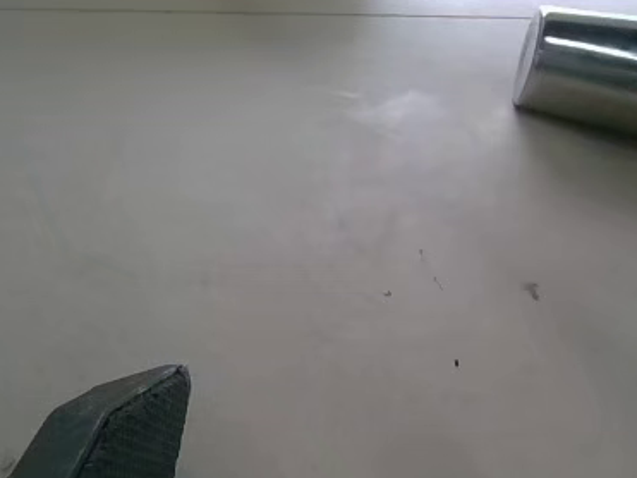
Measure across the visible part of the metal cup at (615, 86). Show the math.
Physical span ~ 4.8 cm
Edges: (605, 128), (633, 17)
Apparent span = sqrt((633 - 605)**2 + (128 - 17)**2) = 114 px
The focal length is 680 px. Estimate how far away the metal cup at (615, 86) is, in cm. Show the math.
Depth = focal length * physical span / apparent span = 680 * 4.8 / 114 = 28.6 cm
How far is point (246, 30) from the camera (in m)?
0.305
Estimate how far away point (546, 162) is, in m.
0.289
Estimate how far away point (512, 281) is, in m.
0.223
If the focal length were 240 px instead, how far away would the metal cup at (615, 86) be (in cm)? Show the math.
Depth = focal length * physical span / apparent span = 240 * 4.8 / 114 = 10.1 cm
